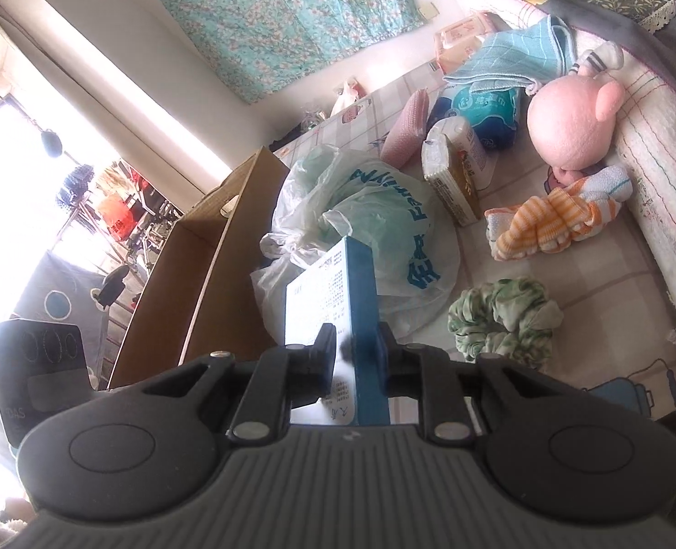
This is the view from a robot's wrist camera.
Tell me how far into the scene the spot at (209,325) sits, measured from the camera. Tell me briefly. -> Maybe 32.3 cm.
How far away does the spot at (258,76) sit from the point where this was shot? Tell me briefly. -> Looks like 180.2 cm.
How much farther than the spot at (460,348) is the spot at (389,61) from the camera? Tell me briefly. -> By about 145.6 cm.
how far apart the spot at (594,80) and the spot at (389,61)
Tell me briefly. -> ~186.7 cm
what depth is the spot at (594,80) at
Answer in a sentence. -> I'd say 17.4 cm.
depth of the spot at (281,133)
Answer in a sentence. -> I'd say 214.0 cm.
